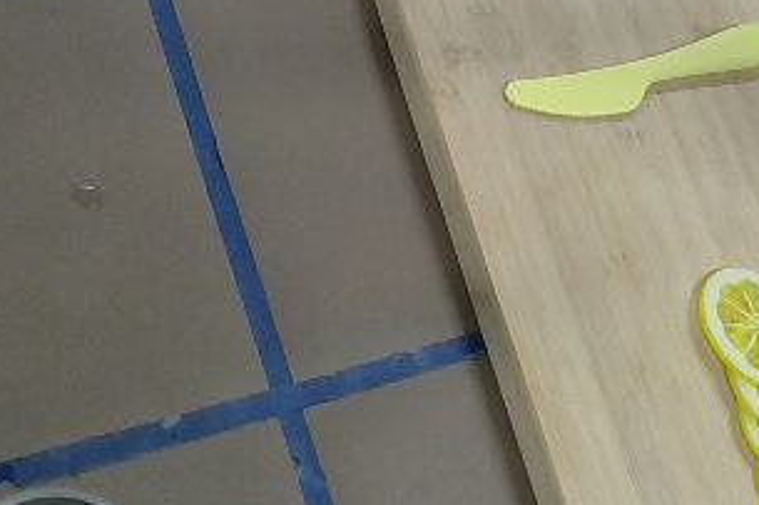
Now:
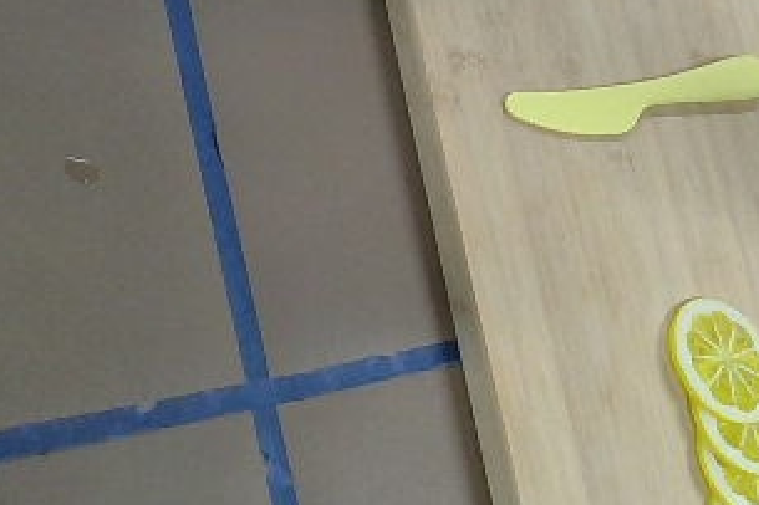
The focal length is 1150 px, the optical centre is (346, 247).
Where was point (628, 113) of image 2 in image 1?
[633, 91]
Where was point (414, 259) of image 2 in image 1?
[429, 255]
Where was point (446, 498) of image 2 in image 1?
[485, 490]
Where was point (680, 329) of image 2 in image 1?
[709, 300]
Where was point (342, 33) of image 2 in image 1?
[335, 41]
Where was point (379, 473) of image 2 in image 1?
[414, 470]
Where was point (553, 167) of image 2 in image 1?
[561, 151]
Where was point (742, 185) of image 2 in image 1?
out of view
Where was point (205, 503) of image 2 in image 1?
out of view
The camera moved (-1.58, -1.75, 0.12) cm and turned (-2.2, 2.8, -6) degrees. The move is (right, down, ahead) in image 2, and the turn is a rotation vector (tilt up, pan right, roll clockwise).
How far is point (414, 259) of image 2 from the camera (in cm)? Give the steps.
Same point in image 1: (429, 255)
Lens distortion: small
Corrected for the turn = (429, 255) rotated by (2.2, -2.8, 6) degrees = (374, 217)
Disparity in y = 217 - 259 = -42 px
Pixels from centre = 217 - 247 = -30 px
Depth = (focal length * move down - pixels from centre * move ahead) / disparity = (1150 * (-1.75) - (-30) * 0.12) / (-42) = (-2012.5 - (-3.6)) / (-42) = -2008.9 / (-42) = 47.8 cm
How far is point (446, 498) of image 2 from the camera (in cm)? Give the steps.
Same point in image 1: (485, 490)
Lens distortion: small
Corrected for the turn = (485, 490) rotated by (2.2, -2.8, 6) degrees = (404, 453)
Disparity in y = 453 - 498 = -45 px
Pixels from centre = 453 - 247 = 206 px
Depth = (focal length * move down - pixels from centre * move ahead) / disparity = (1150 * (-1.75) - 206 * 0.12) / (-45) = (-2012.5 - 24.72) / (-45) = -2037.22 / (-45) = 45.3 cm
